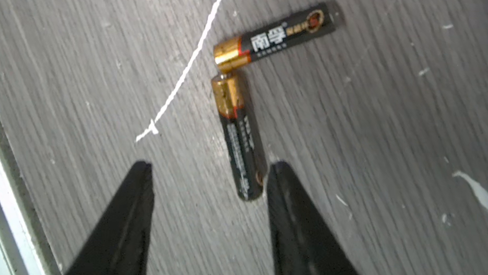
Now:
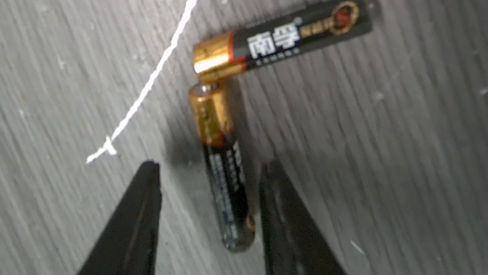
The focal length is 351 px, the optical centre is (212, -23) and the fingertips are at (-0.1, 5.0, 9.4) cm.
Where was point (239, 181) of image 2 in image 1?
[249, 145]
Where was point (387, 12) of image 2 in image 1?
[348, 18]
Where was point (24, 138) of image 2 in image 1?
[89, 124]
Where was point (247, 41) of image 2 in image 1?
[250, 39]
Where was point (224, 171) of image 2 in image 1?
[238, 137]
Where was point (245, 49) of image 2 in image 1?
[249, 46]
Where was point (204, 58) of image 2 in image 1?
[221, 54]
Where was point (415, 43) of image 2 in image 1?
[369, 39]
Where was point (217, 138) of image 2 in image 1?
[232, 111]
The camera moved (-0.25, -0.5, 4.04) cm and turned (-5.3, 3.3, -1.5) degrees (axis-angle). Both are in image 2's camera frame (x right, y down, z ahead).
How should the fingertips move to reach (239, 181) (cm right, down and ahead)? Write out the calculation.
Match in image 1: (249, 145)
Lens distortion: small
Corrected for the turn = (249, 145) rotated by (5.3, -3.3, 1.5) degrees = (224, 107)
Disparity in y = 107 − 181 = -74 px
Pixels from centre = 107 − (-23) = 130 px
Depth = (focal length × move down − pixels from centre × move ahead) / disparity = (351 × (-0.5) − 130 × 4.04) / (-74) = (-175.5 − 525.2) / (-74) = -700.7 / (-74) = 9.5 cm
Right of the camera ≈ 0.8 cm
Down from the camera ≈ 5.1 cm
Offset = (right, down, depth) − fingertips = (0.8, 5.1, 9.5) − (-0.1, 5.0, 9.4) = (0.9, 0.1, 0.1) cm
If I closed now, would that point be between the fingertips? yes
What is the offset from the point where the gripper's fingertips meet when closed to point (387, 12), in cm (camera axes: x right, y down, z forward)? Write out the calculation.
Match in image 1: (348, 18)
Lens distortion: small
Corrected for the turn = (348, 18) rotated by (5.3, -3.3, 1.5) degrees = (324, -12)
Disparity in x = 324 − 387 = -63 px
Pixels from centre = 324 − 212 = 112 px
Depth = (focal length × move right − pixels from centre × move ahead) / disparity = (351 × (-0.25) − 112 × 4.04) / (-63) = (-87.75 − 452.48) / (-63) = -540.23 / (-63) = 8.6 cm
Right of the camera = (x − centre x) × depth / focal length = (387 − 212) × 8.6 / 351 = 4.3 cm
Down from the camera = (y − centre y) × depth / focal length = (12 − (-23)) × 8.6 / 351 = 0.9 cm
Offset = (right, down, depth) − fingertips = (4.3, 0.9, 8.6) − (-0.1, 5.0, 9.4) = (4.4, -4.1, -0.8) cm
If I closed now, would that point be between the fingertips? no
